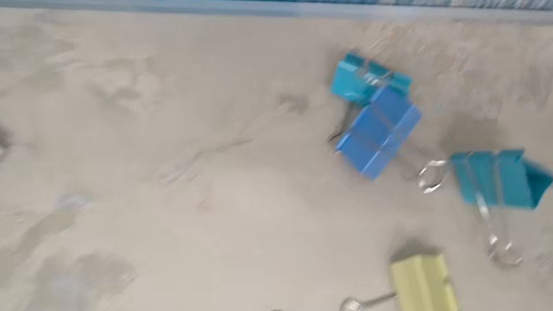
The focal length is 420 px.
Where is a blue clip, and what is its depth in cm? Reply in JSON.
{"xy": [378, 131], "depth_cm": 27.1}
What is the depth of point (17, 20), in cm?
32.5
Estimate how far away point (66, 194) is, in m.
0.28
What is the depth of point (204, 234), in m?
0.28
